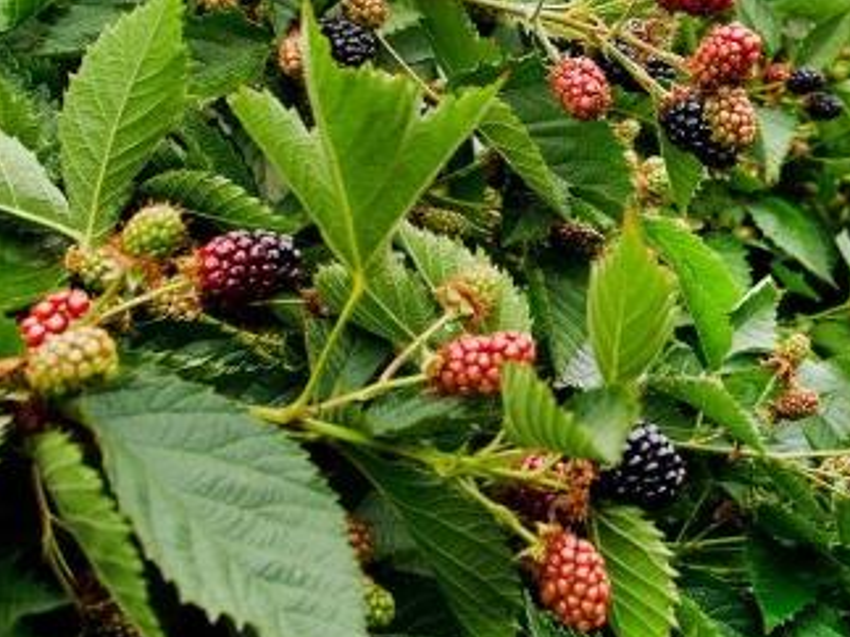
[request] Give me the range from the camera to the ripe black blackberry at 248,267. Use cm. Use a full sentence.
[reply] The ripe black blackberry at 248,267 sits 49.1 cm from the camera.
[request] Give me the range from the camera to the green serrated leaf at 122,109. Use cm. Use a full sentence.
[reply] The green serrated leaf at 122,109 sits 50.5 cm from the camera.
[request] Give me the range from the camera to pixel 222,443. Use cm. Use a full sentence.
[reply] Pixel 222,443 sits 45.9 cm from the camera.
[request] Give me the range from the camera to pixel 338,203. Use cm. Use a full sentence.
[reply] Pixel 338,203 sits 47.9 cm from the camera.
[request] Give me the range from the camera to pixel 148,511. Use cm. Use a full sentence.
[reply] Pixel 148,511 sits 44.3 cm from the camera.
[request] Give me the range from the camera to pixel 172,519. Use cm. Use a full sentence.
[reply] Pixel 172,519 sits 44.5 cm from the camera.
